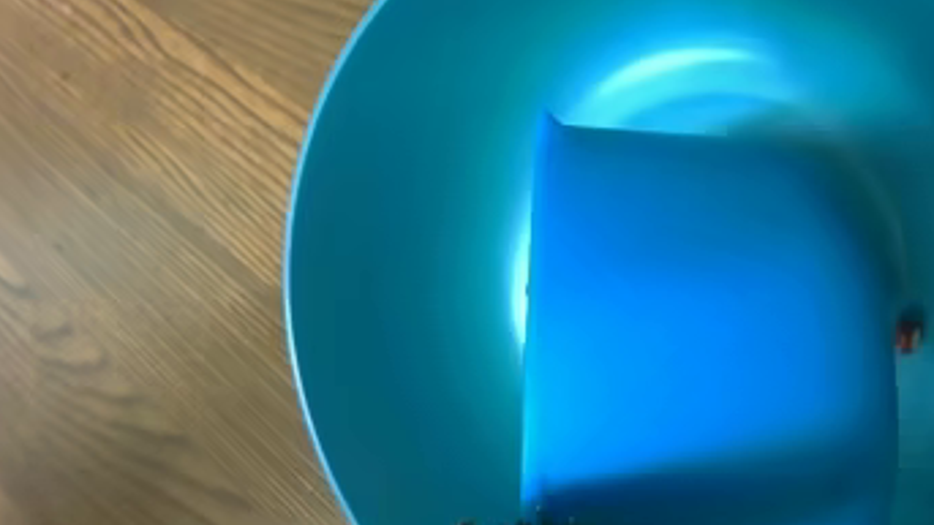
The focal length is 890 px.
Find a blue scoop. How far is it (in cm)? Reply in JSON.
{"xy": [706, 363], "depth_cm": 10.5}
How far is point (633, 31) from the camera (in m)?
0.217
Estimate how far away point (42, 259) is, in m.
0.442
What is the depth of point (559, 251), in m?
0.108
